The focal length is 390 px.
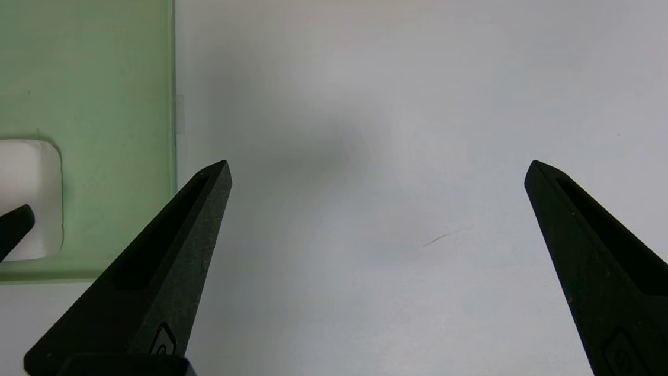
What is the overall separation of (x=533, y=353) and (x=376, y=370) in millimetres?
122

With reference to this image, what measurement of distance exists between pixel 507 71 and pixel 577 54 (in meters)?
0.060

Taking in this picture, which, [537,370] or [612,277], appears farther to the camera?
[537,370]

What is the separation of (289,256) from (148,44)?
20.0cm

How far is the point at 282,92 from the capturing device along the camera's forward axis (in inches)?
11.99

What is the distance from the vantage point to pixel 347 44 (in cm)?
30.7

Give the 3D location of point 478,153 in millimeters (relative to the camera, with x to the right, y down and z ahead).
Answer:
(115, -27, 300)

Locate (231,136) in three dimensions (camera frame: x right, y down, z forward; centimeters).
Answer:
(-7.9, -4.0, 30.2)

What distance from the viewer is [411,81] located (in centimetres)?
30.5

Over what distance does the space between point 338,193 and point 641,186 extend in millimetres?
242

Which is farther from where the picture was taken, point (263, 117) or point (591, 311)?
point (263, 117)

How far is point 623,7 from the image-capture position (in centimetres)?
30.8

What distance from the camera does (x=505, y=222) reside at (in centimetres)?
29.7

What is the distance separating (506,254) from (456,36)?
0.585 feet

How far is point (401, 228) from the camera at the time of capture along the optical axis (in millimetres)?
297

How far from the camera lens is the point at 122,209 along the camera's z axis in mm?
298

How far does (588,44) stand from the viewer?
30.6cm

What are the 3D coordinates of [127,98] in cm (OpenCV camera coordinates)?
(-16.2, -7.0, 30.3)

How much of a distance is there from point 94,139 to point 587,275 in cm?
33.1

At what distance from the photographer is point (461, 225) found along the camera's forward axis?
29.7cm
